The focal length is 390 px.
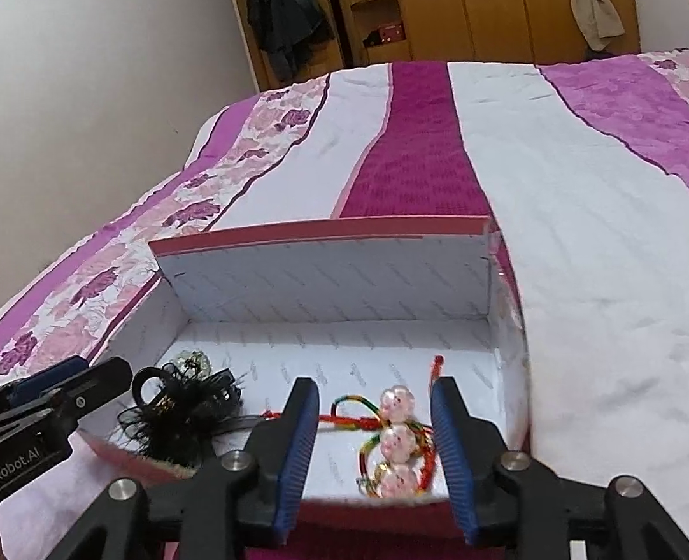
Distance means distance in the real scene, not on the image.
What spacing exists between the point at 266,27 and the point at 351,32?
66.8cm

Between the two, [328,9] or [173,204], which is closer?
[173,204]

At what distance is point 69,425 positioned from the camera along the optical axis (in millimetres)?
123

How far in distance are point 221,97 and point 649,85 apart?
8.760ft

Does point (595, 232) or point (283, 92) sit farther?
point (283, 92)

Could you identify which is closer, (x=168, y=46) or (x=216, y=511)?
(x=216, y=511)

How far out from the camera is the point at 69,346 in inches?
14.10

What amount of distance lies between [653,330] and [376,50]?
2737 millimetres

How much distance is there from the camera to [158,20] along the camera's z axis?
1.885 m

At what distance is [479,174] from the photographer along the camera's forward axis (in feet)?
1.625

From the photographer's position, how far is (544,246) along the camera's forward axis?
1.021 ft

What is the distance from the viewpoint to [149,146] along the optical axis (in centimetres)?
196.4

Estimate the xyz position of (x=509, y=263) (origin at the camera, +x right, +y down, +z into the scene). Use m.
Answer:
(0.138, -0.014, 0.307)

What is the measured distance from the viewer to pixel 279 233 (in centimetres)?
26.5

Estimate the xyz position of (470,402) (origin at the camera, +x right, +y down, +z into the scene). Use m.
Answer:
(0.072, 0.070, 0.207)

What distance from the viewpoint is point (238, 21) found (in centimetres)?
269.5

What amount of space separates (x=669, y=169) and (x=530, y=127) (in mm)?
319

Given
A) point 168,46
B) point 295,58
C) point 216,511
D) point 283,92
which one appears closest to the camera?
point 216,511

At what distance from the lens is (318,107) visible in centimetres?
105.5

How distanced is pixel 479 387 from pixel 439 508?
4.06 inches

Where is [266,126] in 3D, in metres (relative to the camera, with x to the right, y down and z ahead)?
(-0.233, -0.448, 1.068)

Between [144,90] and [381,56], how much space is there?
62.06 inches

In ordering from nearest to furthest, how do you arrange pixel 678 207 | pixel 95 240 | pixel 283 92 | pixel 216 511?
pixel 216 511
pixel 678 207
pixel 95 240
pixel 283 92
